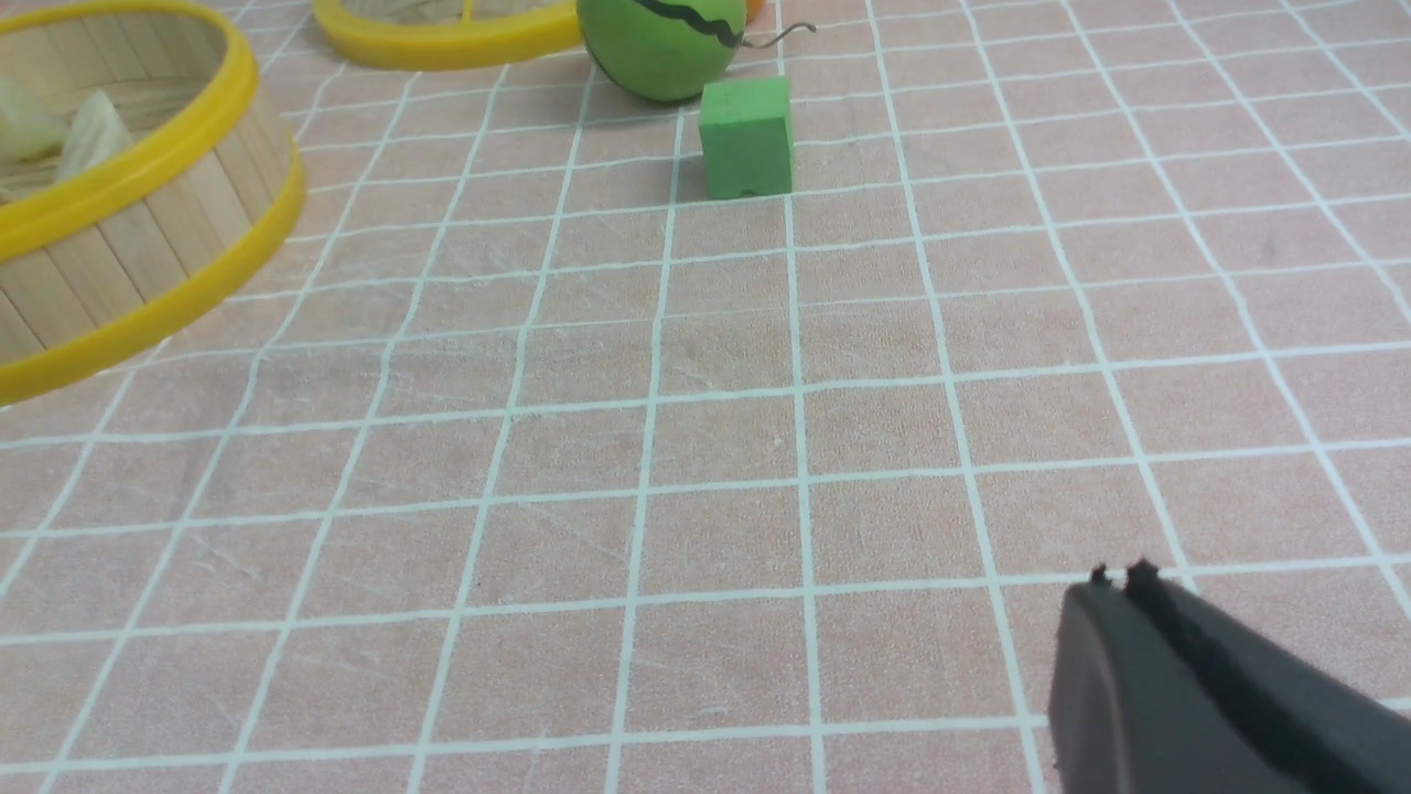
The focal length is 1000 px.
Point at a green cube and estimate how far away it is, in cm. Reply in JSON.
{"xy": [749, 136], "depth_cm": 39.0}
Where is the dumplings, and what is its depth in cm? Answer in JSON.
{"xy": [99, 136], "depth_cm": 40.9}
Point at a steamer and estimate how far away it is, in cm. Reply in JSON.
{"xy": [121, 220], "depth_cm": 35.9}
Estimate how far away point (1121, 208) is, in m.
0.371
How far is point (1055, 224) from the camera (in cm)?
36.9
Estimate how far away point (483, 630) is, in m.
0.270
